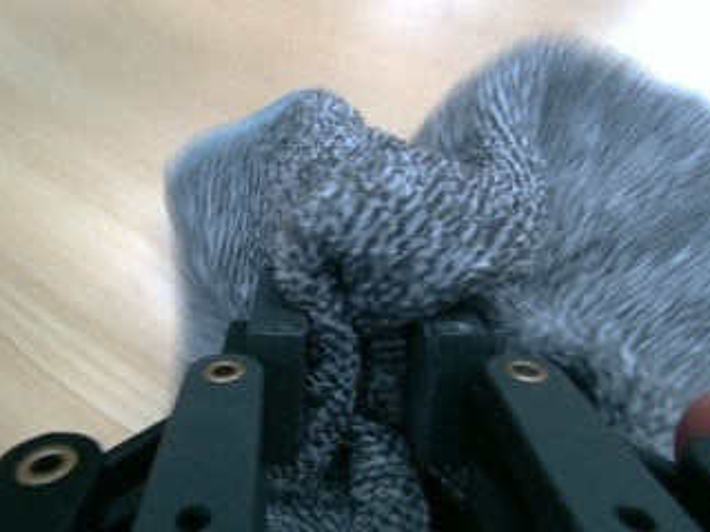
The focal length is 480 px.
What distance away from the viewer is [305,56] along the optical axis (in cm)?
19.9

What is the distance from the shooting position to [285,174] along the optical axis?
0.312 feet

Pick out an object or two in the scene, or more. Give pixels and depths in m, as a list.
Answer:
- cloth (504, 222): 0.083 m

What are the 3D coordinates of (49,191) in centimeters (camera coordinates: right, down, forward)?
(-10.6, -2.6, 15.7)

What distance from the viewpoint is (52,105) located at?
182 mm

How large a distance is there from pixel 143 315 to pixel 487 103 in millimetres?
105

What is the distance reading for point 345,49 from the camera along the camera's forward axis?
0.663 feet

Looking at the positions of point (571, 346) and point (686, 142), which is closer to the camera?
point (571, 346)

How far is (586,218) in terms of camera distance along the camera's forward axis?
11.4 centimetres

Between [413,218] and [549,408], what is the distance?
0.034 m

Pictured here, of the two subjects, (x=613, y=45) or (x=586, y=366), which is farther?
(x=613, y=45)

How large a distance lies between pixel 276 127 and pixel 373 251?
1.68 inches

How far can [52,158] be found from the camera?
16.5 centimetres

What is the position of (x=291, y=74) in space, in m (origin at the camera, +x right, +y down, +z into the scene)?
(-0.026, -0.077, 0.193)

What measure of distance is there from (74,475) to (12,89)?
20.2 cm

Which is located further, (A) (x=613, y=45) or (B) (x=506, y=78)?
(A) (x=613, y=45)

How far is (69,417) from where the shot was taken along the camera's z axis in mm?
115

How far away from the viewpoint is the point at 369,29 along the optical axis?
8.27 inches
